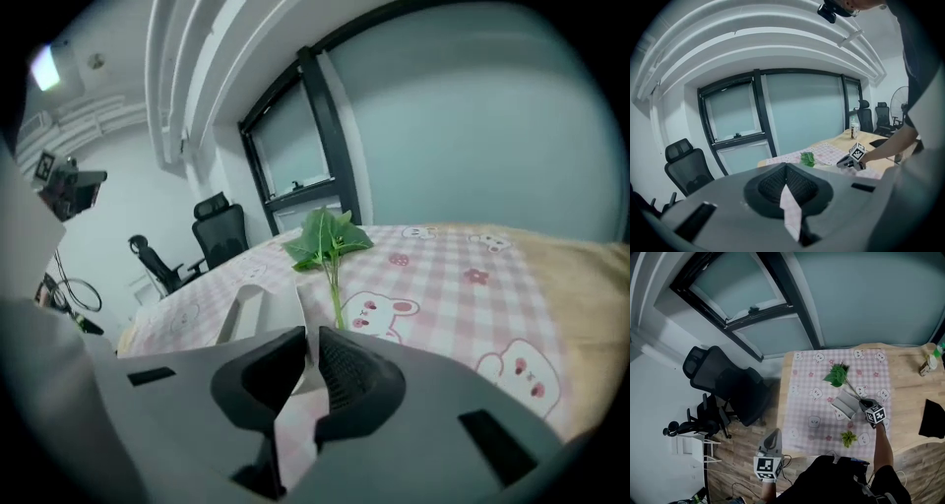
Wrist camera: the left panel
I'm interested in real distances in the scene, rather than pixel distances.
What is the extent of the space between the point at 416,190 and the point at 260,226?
131.7 centimetres

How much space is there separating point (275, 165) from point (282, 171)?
0.092m

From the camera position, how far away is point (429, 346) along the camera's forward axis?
98 mm

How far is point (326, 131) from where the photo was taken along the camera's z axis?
0.656 meters

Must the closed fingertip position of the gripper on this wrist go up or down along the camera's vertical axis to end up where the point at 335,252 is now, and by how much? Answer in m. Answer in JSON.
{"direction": "up", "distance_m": 0.053}

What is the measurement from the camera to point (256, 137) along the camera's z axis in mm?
1121

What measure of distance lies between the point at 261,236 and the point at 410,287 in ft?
4.759

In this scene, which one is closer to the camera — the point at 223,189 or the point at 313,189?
the point at 313,189

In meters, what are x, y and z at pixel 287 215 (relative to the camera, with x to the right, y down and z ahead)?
(-0.253, -0.355, 1.366)

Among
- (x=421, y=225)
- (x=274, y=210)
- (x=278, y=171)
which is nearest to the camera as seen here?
(x=421, y=225)

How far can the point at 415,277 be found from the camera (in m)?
0.180

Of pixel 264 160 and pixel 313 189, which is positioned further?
pixel 264 160

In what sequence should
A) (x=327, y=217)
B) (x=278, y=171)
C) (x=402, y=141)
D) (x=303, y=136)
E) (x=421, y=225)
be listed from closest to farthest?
(x=327, y=217)
(x=421, y=225)
(x=402, y=141)
(x=303, y=136)
(x=278, y=171)

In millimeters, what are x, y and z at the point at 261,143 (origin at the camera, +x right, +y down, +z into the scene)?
(-477, -999, 1134)

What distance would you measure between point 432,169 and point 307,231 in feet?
2.239

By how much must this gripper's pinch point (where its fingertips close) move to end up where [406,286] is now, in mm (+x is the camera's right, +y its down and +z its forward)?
(126, -9, 65)

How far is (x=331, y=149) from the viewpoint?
696mm

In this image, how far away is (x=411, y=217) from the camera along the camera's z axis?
67.2cm

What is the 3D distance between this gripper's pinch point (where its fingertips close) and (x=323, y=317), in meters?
0.072

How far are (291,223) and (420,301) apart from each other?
1320 millimetres

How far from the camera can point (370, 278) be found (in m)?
0.209

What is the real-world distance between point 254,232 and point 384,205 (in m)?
1.158

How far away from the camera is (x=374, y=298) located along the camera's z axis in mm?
172

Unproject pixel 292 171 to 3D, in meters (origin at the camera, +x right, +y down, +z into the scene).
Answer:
(-0.163, -0.642, 1.072)

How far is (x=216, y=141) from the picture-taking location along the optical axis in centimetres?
97.5

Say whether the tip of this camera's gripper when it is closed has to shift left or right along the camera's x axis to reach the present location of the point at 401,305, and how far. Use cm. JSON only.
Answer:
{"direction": "right", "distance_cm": 10.6}
